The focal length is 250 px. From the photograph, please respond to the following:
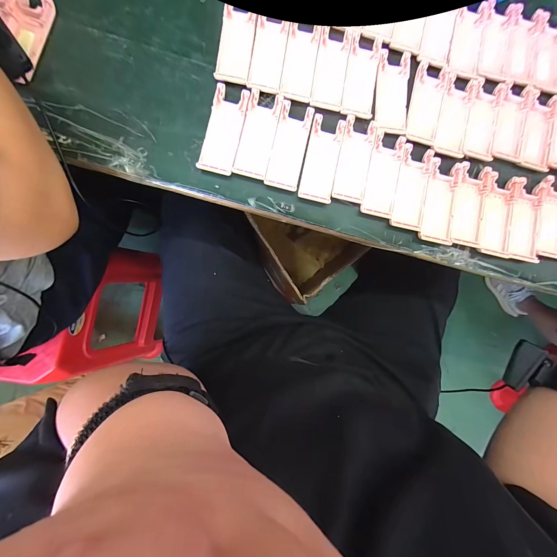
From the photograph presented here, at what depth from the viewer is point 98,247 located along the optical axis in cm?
48.2

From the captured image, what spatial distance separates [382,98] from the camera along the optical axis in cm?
32.2

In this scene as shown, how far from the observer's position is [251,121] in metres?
0.303

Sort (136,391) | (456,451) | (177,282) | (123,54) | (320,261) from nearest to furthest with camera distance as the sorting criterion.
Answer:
(136,391) → (456,451) → (123,54) → (177,282) → (320,261)

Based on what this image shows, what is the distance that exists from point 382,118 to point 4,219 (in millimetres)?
395

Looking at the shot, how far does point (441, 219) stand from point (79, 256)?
0.574 m

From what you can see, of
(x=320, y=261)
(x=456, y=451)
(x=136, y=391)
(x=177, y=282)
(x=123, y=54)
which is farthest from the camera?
(x=320, y=261)

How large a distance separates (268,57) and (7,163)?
291 mm

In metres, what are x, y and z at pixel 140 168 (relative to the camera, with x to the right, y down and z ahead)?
(-0.160, -0.128, 0.295)

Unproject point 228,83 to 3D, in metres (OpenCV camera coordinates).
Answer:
(-0.059, -0.230, 0.300)

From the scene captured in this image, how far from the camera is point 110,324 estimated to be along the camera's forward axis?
956 mm

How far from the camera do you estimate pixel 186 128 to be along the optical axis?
30.3 cm

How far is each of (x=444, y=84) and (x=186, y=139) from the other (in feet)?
1.095

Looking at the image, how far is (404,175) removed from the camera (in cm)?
31.7

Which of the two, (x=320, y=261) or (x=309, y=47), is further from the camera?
(x=320, y=261)

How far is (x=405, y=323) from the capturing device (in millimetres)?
463

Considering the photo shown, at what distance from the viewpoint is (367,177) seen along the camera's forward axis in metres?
0.312

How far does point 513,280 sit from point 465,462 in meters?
0.226

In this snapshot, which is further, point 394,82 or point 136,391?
point 394,82

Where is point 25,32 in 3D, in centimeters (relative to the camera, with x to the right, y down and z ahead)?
(-28.8, -28.0, 29.0)

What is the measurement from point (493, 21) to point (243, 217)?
441 mm

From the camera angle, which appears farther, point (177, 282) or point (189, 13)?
point (177, 282)

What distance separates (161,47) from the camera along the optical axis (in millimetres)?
308
